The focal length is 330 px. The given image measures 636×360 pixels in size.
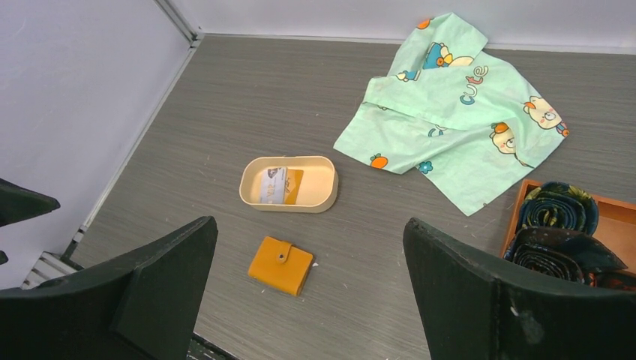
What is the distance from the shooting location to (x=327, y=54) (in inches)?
30.19

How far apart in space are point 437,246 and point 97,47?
96.2 cm

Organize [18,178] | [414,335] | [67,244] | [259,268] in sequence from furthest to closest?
[67,244] > [18,178] > [259,268] > [414,335]

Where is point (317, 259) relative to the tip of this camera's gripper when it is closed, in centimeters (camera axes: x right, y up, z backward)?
(0.9, -11.4, -42.3)

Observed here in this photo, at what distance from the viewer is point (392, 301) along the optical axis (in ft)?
1.659

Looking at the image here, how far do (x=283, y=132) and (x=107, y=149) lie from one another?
1.696ft

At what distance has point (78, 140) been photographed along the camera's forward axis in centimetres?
80.2

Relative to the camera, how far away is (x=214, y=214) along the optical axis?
68.4 centimetres

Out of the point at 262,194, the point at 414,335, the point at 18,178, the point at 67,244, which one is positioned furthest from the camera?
the point at 67,244

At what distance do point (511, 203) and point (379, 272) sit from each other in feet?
0.765

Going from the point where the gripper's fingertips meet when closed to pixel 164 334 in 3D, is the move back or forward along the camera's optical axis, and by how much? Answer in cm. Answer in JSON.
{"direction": "back", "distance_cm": 5.1}

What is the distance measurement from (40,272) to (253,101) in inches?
25.61

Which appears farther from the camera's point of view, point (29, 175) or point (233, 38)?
point (233, 38)

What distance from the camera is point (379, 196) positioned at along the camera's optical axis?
582mm

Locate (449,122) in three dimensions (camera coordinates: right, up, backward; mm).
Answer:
(246, 111, -586)

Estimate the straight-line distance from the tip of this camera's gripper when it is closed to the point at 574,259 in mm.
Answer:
414

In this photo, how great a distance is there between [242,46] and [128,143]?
1.337 feet

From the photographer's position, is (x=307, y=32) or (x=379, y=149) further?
(x=307, y=32)

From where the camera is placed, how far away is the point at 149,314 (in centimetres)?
9.0

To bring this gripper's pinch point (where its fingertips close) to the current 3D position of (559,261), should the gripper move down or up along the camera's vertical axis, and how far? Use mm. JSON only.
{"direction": "down", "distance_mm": 79}

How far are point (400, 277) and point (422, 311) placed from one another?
1.364 feet

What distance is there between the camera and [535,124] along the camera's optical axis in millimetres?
522

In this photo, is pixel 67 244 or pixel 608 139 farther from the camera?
pixel 67 244

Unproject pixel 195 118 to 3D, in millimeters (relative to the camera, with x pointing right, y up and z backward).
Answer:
(-302, 168, -824)

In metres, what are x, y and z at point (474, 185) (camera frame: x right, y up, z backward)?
(0.265, -0.003, -0.534)

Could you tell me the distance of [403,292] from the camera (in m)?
0.506

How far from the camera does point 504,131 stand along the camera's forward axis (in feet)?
1.786
